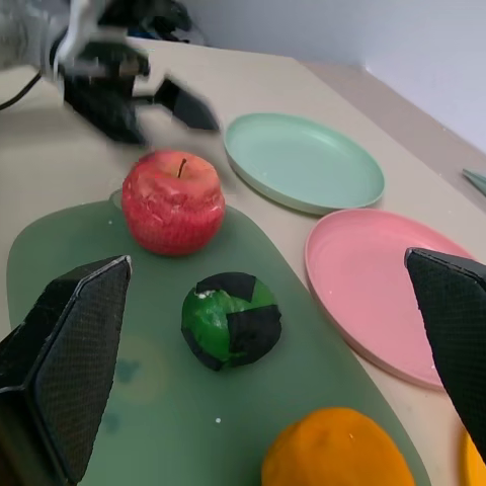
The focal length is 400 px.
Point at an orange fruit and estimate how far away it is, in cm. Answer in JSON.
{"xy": [337, 450], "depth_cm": 18.4}
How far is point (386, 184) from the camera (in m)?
0.511
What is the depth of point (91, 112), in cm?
30.3
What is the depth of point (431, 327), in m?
0.090
